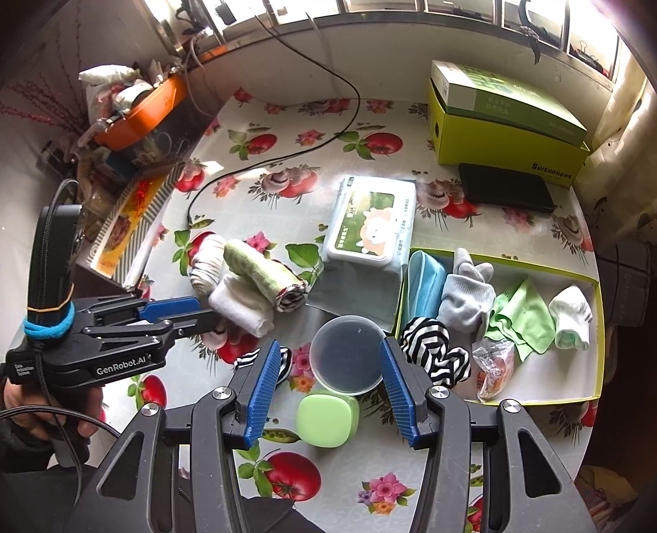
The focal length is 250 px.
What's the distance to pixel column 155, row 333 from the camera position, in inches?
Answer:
5.4 in
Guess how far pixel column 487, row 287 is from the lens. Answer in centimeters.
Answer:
20.9 cm
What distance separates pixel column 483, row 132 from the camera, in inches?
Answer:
10.4 in
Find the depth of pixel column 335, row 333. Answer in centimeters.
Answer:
22.0 cm
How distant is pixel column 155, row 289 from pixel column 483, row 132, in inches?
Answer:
23.0 in
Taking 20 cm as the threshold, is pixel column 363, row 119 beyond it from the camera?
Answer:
Yes
